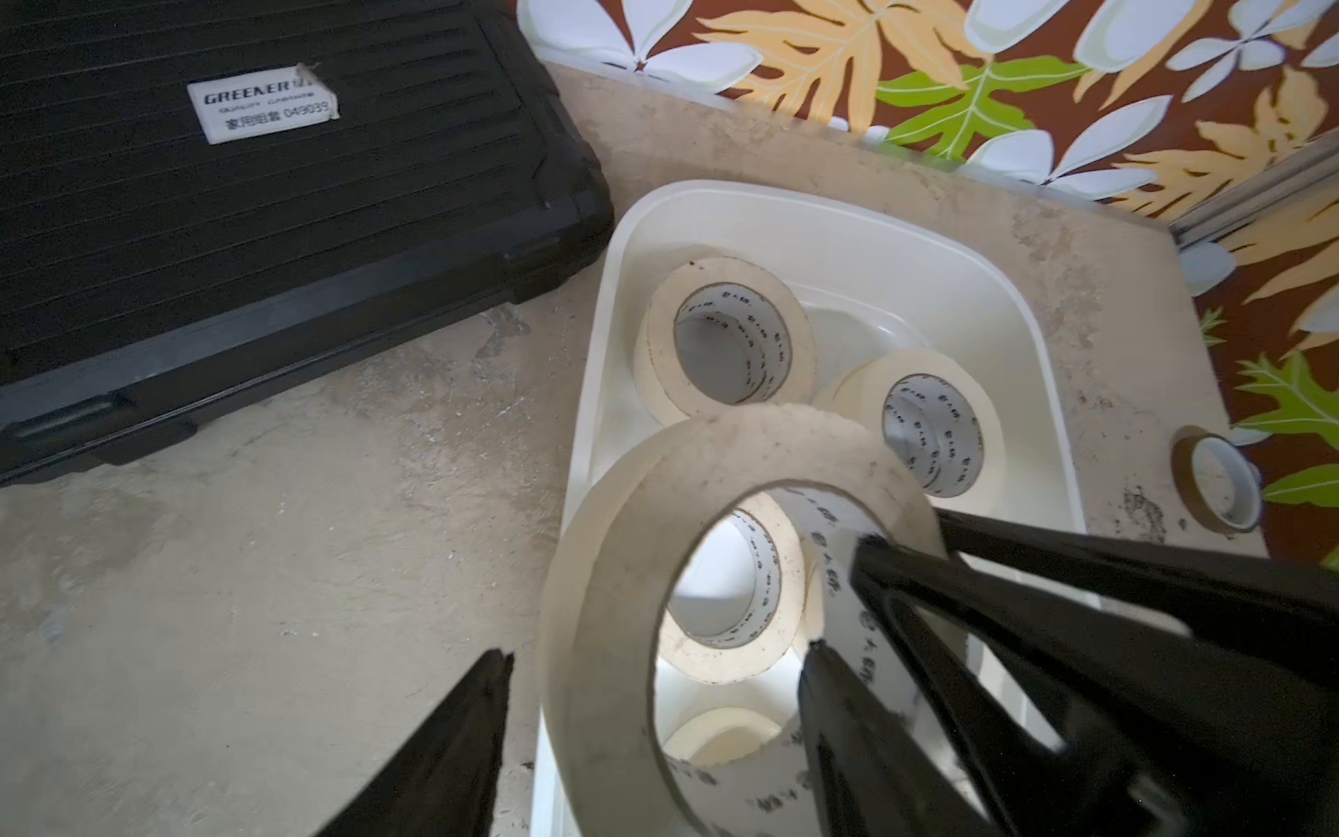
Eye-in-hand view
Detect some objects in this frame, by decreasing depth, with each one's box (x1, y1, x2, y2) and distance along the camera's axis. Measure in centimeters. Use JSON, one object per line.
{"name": "white plastic tray", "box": [531, 181, 1085, 837], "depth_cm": 38.8}
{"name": "black plastic case", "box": [0, 0, 613, 483], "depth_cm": 23.1}

